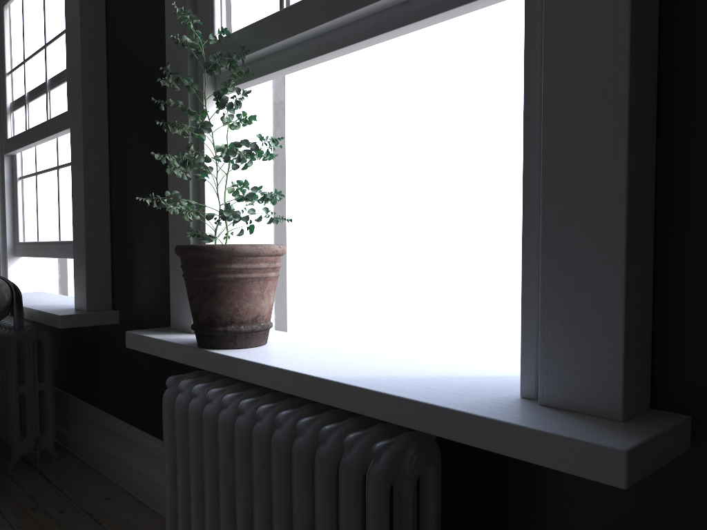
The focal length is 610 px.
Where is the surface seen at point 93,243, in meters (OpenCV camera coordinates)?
(-1.36, -0.17, 3.20)

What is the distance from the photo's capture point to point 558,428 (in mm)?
1130

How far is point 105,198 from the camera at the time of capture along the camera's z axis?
10.6ft

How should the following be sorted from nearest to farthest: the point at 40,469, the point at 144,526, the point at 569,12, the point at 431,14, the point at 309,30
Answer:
1. the point at 569,12
2. the point at 431,14
3. the point at 309,30
4. the point at 144,526
5. the point at 40,469

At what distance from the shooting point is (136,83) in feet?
9.75

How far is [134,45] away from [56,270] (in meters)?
2.38

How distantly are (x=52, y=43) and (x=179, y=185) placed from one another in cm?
189

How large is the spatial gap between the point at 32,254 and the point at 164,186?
184 cm

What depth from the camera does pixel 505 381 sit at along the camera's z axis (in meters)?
1.52

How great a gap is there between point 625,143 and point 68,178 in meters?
3.33

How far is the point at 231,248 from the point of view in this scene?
6.29 ft

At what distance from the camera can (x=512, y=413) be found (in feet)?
4.03

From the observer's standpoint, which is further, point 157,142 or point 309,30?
point 157,142

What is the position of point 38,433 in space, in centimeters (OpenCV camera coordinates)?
(-181, 90, 352)

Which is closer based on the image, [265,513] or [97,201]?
[265,513]

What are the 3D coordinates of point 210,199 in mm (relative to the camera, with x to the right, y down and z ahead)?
(-548, -296, 2341)

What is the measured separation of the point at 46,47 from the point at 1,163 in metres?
1.13

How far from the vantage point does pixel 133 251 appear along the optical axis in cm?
307

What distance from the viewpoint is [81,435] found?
362 centimetres

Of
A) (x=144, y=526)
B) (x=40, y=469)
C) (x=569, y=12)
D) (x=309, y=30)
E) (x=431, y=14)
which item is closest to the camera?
(x=569, y=12)

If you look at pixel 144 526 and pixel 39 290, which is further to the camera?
pixel 39 290

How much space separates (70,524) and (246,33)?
7.38 ft

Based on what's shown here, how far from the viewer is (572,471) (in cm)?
107
